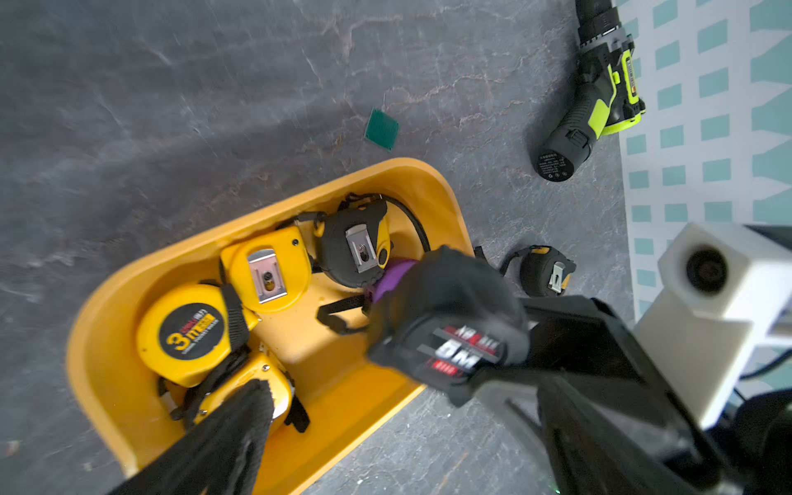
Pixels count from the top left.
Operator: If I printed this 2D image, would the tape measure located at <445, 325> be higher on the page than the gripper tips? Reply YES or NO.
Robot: YES
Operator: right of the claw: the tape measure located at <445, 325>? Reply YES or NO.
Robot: YES
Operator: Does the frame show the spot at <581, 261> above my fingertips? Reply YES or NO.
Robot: YES
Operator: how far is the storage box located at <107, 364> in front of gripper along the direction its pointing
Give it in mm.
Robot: about 43mm
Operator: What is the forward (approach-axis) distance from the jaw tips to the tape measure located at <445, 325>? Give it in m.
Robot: about 0.03m
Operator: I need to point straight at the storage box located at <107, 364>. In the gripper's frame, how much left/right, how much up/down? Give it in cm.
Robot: left: 16cm and down: 3cm
